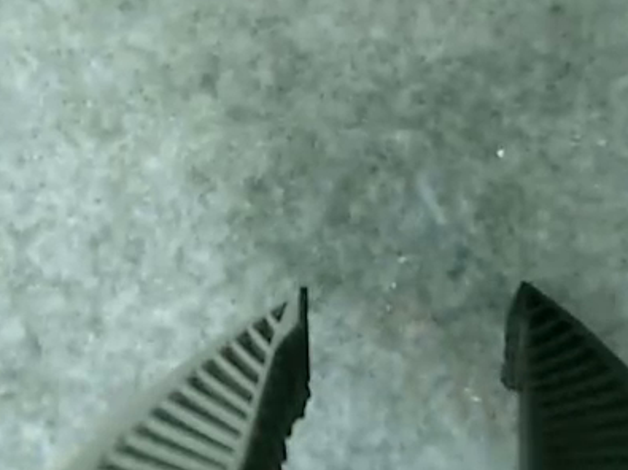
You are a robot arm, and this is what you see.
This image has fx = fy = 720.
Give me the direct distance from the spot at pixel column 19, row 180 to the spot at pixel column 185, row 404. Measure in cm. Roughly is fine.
5 centimetres
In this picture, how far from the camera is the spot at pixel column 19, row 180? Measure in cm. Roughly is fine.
12 centimetres
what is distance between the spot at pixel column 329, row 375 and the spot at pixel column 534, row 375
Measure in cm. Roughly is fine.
4 centimetres
